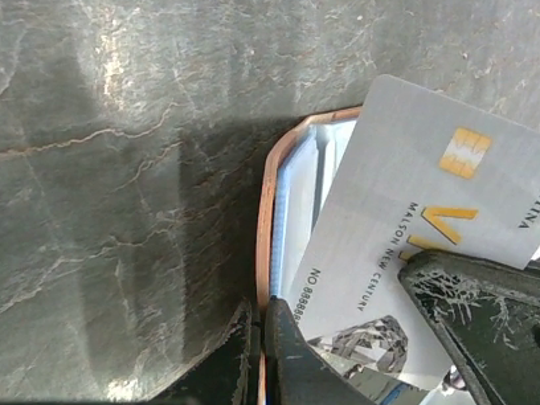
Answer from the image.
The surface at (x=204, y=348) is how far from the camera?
190 millimeters.
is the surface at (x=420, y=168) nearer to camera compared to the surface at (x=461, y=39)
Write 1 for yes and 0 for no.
1
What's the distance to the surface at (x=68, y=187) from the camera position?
129 millimeters.
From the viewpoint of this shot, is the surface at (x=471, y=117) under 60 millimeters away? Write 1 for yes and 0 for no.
0
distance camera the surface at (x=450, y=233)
135 millimeters.
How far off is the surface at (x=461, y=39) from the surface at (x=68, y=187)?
270 millimeters.
